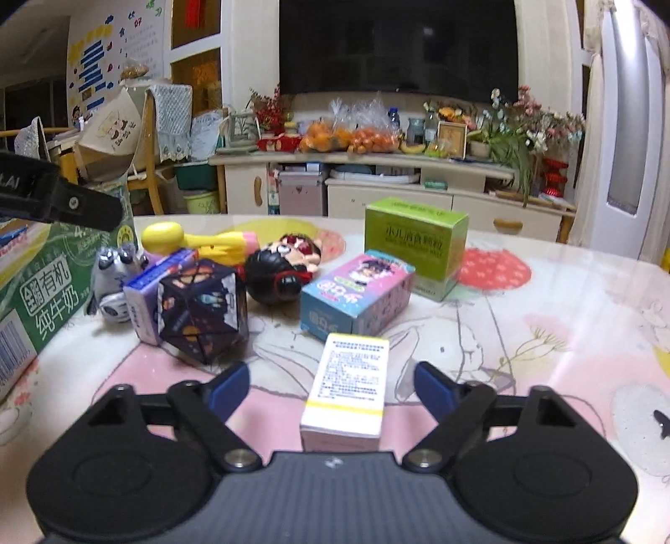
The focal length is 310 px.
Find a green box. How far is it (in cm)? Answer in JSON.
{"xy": [414, 242], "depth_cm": 24.5}
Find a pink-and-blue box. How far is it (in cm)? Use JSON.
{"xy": [356, 293], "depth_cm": 19.9}
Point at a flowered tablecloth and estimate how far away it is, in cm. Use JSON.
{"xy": [544, 334], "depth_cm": 20.7}
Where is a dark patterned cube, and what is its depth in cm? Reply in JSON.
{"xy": [201, 309], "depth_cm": 16.9}
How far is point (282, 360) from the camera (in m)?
0.197
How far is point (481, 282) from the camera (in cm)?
28.1
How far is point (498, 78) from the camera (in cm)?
102.0
